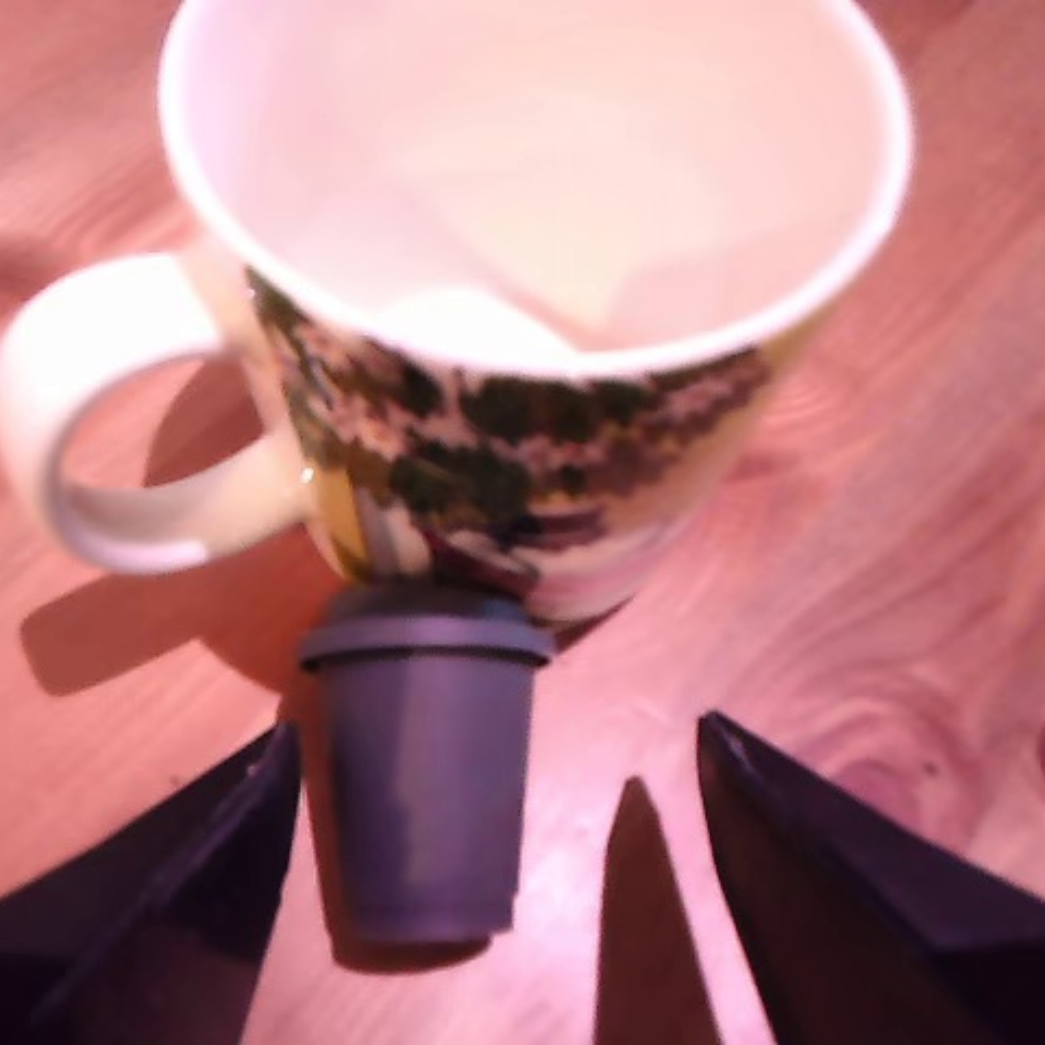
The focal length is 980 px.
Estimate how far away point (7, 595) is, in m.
0.16
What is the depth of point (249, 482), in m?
0.14
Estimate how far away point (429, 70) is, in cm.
14.5
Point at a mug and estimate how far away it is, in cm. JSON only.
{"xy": [543, 240], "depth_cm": 17.3}
